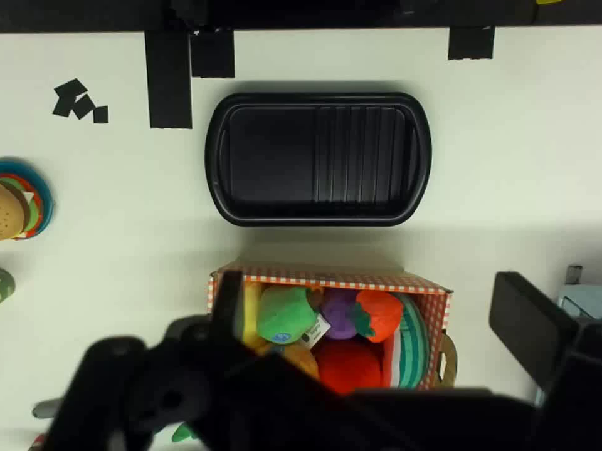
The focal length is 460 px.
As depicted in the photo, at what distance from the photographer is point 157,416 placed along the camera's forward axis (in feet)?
0.36

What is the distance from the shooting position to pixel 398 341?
51.7 centimetres

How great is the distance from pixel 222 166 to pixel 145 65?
0.14m

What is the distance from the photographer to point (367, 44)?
51.3 cm

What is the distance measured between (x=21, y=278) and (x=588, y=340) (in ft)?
2.12

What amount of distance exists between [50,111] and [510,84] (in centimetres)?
53.1

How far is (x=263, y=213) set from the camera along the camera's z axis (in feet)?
1.82

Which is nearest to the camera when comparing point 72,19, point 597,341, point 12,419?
point 597,341

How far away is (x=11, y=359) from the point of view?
24.47 inches

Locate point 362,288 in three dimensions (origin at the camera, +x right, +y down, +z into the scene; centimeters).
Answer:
(6.5, 6.8, 49.7)

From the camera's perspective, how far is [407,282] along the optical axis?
515mm

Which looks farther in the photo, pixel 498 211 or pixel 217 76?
pixel 498 211

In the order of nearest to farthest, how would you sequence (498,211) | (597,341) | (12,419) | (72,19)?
1. (597,341)
2. (72,19)
3. (498,211)
4. (12,419)

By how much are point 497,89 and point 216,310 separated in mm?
505

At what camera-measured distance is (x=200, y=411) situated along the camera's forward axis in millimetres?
115

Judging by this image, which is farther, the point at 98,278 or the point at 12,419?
the point at 12,419

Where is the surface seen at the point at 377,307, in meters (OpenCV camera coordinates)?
(0.079, 0.086, 0.485)

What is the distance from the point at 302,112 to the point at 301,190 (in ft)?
0.30

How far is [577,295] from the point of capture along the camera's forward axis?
21.30 inches

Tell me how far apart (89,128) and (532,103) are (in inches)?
20.28

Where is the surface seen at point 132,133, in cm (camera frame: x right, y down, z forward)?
(-20.3, -11.1, 54.1)

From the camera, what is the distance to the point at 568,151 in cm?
55.7
